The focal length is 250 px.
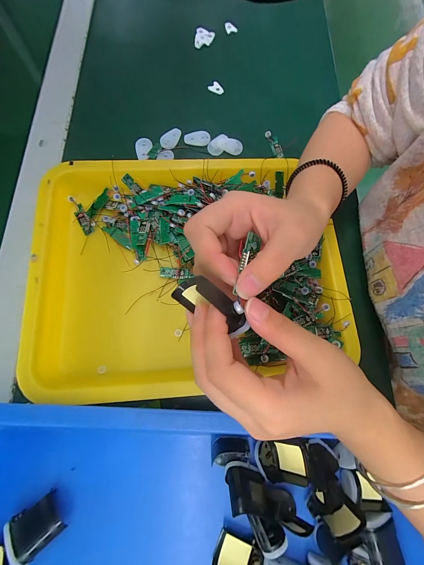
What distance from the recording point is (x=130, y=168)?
293 mm

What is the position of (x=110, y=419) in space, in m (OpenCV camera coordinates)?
(-0.088, 0.119, 0.215)

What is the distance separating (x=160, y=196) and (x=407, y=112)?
0.242 m

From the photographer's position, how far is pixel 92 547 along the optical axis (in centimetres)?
22.3

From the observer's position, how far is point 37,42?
100.6 cm

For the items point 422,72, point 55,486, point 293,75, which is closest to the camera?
point 422,72

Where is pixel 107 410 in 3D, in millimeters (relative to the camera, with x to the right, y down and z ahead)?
(-92, 112, 217)

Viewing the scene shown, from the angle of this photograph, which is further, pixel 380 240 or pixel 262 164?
pixel 262 164

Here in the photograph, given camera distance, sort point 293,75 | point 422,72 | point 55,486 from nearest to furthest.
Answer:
point 422,72, point 55,486, point 293,75

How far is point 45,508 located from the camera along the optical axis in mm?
213

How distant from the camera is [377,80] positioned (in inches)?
8.84

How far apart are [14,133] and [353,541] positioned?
1.842 metres

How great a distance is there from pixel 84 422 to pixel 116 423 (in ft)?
0.089

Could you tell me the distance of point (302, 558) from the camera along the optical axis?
8.63 inches

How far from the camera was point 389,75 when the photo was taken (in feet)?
0.703

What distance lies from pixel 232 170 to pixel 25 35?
4.249 feet

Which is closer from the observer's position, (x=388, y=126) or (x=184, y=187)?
(x=388, y=126)

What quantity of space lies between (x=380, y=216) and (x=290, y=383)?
24.1 centimetres

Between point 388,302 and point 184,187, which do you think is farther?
point 184,187

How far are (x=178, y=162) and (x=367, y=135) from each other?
203 mm

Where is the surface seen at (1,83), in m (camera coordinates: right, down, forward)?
(-0.919, -0.868, 1.078)

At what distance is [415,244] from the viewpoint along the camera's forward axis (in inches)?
8.28

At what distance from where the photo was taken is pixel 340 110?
26.9 centimetres
